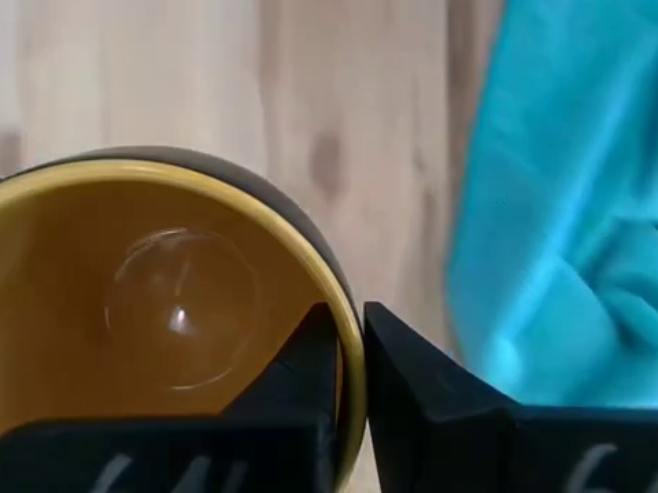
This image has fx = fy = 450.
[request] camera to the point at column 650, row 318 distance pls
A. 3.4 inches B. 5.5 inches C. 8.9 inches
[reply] C.
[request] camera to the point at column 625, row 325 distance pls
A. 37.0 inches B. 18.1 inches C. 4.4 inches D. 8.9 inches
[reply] D.
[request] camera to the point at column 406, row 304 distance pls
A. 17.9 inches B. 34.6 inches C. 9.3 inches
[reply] C.
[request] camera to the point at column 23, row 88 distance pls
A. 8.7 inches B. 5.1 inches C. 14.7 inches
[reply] A.
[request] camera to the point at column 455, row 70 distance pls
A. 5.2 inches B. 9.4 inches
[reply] B.
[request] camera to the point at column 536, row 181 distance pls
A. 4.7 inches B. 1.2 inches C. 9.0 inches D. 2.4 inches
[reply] C.
